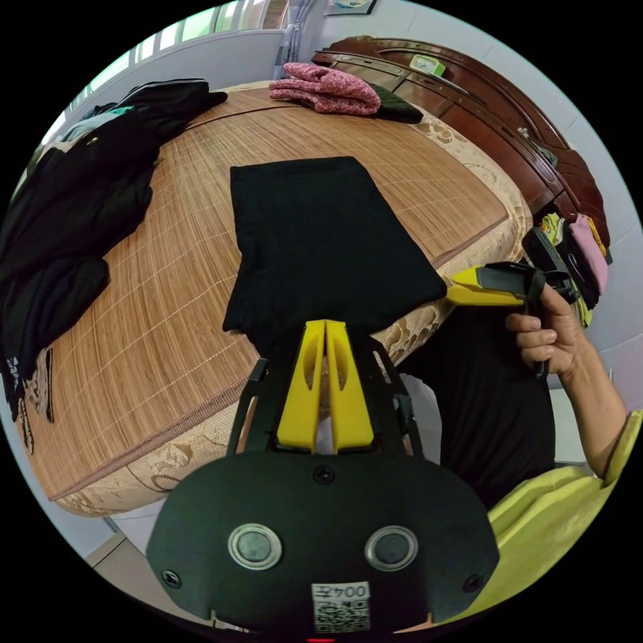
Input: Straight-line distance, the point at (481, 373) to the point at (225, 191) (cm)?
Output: Around 43.6 cm, point to point.
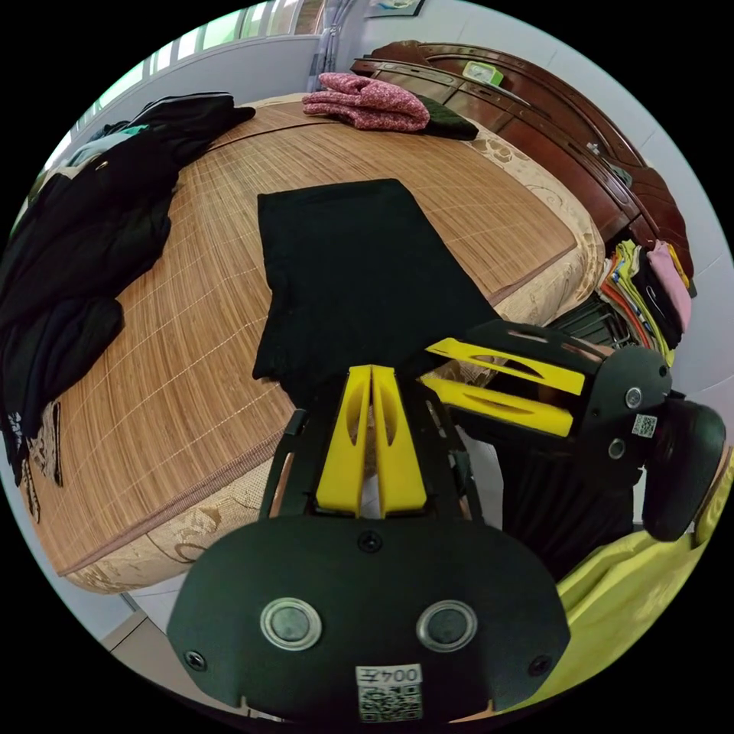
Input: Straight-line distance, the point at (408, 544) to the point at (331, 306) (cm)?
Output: Around 16.0 cm, point to point.
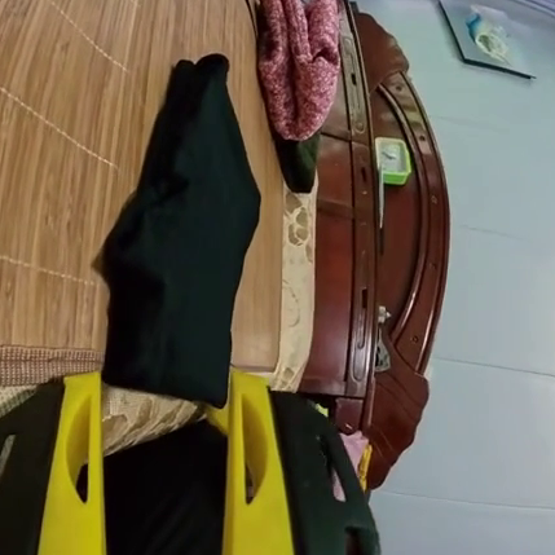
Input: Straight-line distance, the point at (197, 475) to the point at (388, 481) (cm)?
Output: Around 111.7 cm, point to point.
